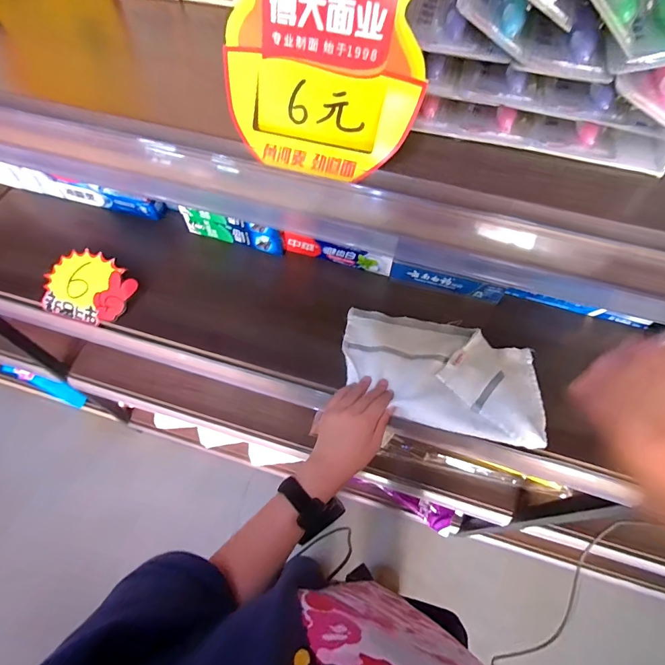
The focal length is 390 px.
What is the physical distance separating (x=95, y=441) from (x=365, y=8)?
5.743 ft

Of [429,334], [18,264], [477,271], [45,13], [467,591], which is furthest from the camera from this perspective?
[467,591]

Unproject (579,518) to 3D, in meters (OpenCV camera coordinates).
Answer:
(0.445, 0.334, 0.700)

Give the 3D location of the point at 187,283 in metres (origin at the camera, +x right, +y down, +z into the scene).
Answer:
(-0.260, -0.088, 0.692)

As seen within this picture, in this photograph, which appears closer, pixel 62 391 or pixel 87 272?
pixel 87 272

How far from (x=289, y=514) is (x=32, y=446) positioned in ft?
5.116

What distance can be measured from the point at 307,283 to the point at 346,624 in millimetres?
605

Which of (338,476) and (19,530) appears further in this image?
(19,530)

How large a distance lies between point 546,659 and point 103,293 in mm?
968

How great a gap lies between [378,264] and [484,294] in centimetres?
18.1

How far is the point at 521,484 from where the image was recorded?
0.866 metres

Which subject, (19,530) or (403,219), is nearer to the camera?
(403,219)

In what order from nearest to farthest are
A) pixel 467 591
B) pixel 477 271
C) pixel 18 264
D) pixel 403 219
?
pixel 403 219, pixel 477 271, pixel 18 264, pixel 467 591

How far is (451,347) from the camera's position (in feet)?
1.930

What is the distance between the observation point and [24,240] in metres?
0.794

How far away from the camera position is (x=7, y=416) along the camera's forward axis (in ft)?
5.016

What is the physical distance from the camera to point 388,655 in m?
0.248

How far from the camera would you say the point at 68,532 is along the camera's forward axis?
146.9 centimetres

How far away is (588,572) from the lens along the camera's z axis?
0.677 meters

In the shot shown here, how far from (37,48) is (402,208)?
1.263 ft

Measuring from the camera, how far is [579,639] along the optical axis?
0.650 meters

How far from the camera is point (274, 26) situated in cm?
22.1

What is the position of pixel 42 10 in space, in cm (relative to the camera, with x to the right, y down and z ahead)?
(-27.3, -30.3, 36.1)
